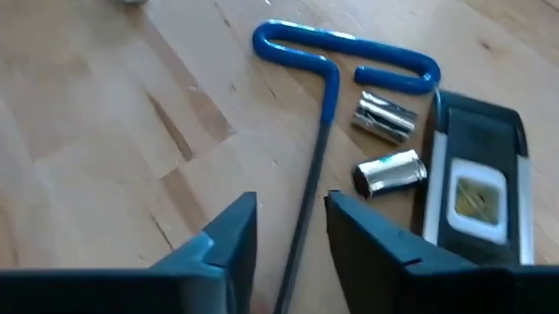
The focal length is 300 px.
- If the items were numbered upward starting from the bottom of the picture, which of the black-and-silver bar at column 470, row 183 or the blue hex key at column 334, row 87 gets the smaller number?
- The black-and-silver bar.
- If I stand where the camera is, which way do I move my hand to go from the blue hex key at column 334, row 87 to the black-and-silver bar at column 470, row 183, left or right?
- Right.
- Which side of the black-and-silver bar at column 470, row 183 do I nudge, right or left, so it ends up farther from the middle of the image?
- Left.
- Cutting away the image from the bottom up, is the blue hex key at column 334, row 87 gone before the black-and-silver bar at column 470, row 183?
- No.
